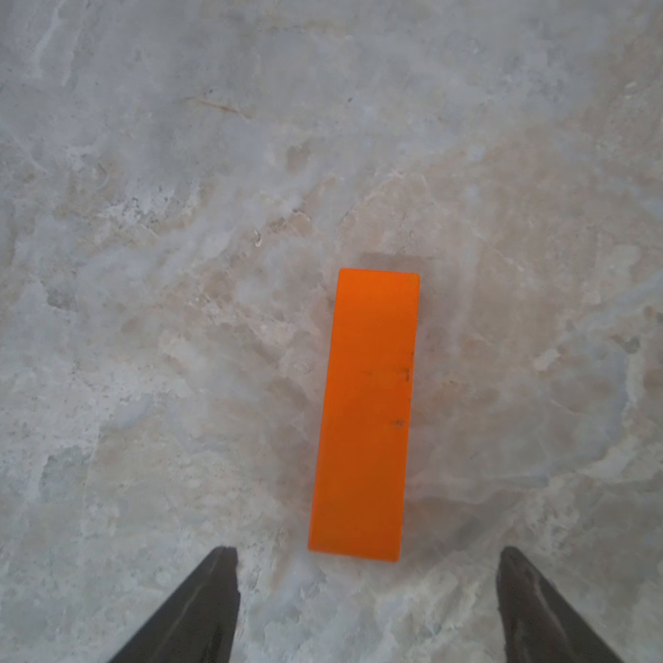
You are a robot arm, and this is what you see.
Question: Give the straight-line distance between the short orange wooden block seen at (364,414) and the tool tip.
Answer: 44 mm from the fingertips.

